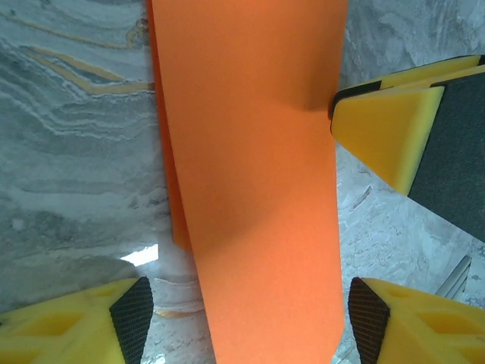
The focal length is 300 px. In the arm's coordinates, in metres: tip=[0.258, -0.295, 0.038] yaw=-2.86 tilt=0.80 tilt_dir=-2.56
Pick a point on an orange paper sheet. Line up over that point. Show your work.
Orange paper sheet: pixel (250, 66)
Spot straight below the gripper: (207, 268)
Gap right in the picture ≈ 0.019 m
Gap up in the picture ≈ 0.072 m
Picture right, in the arm's axes = (cos(yaw), sin(yaw)) = (cos(-2.86), sin(-2.86)) = (-0.961, -0.278)
Picture up, in the arm's axes = (-sin(yaw), cos(yaw)) = (0.278, -0.961)
Move = gap right * picture right + gap up * picture up = 0.019 * (-0.961, -0.278) + 0.072 * (0.278, -0.961) = (0.002, -0.074) m
New position = tip + move = (0.258, -0.295) + (0.002, -0.074) = (0.260, -0.369) m
Length of the move = sqrt(0.002^2 + (-0.074)^2) = 0.074 m
Lined up already (within 0.02 m)? 0.074 >= 0.02, so no
